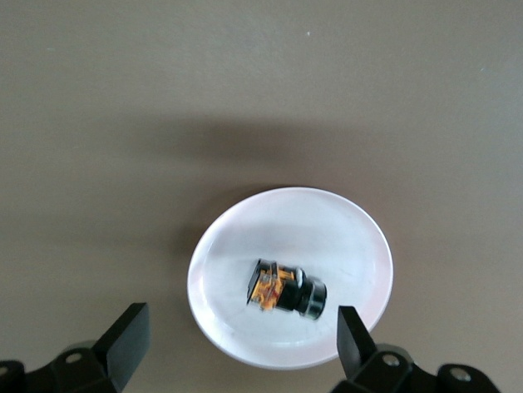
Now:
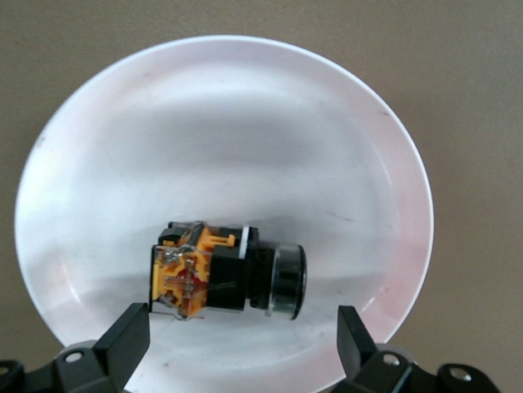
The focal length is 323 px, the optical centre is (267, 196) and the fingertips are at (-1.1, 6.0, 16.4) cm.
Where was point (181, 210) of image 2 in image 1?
[266, 254]
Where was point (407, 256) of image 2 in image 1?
[376, 296]
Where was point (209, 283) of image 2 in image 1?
[280, 295]
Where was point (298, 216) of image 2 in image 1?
[324, 268]
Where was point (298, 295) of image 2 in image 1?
[321, 310]
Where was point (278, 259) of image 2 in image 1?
[314, 289]
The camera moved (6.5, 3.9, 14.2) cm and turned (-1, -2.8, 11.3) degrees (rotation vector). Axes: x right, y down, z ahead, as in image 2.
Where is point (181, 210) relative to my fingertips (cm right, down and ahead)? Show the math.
Match in image 1: (266, 254)
Lens distortion: small
Without the rotation = (266, 254) rotated by (1, 2.8, -11.3) degrees = (292, 246)
Shift in x = 292 − 181 = 111 px
Pixels from centre = 292 − 267 = 25 px
Depth = (focal length × move right − pixels from centre × move ahead) / shift = (323 × 6.5 − 25 × 14.2) / 111 = (2099.5 − 355) / 111 = 1744.5 / 111 = 15.7 cm
Right of the camera = (x − centre x) × depth / focal length = (181 − 267) × 15.7 / 323 = -4.2 cm
Down from the camera = (y − centre y) × depth / focal length = (210 − 196) × 15.7 / 323 = 0.7 cm
From the fingertips = (right, down, depth) − fingertips = (-4.2, 0.7, 15.7) − (-1.1, 6.0, 16.4) = (-3.1, -5.3, -0.7) cm
Between the fingers? no
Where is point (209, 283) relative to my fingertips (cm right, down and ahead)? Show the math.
Match in image 1: (280, 295)
Lens distortion: small
Without the rotation = (280, 295) rotated by (1, 2.8, -11.3) degrees = (314, 283)
Shift in x = 314 − 209 = 105 px
Pixels from centre = 314 − 267 = 47 px
Depth = (focal length × move right − pixels from centre × move ahead) / shift = (323 × 6.5 − 47 × 14.2) / 105 = (2099.5 − 667.4) / 105 = 1432.1 / 105 = 13.6 cm
Right of the camera = (x − centre x) × depth / focal length = (209 − 267) × 13.6 / 323 = -2.4 cm
Down from the camera = (y − centre y) × depth / focal length = (283 − 196) × 13.6 / 323 = 3.7 cm
From the fingertips = (right, down, depth) − fingertips = (-2.4, 3.7, 13.6) − (-1.1, 6.0, 16.4) = (-1.3, -2.3, -2.8) cm
Between the fingers? no
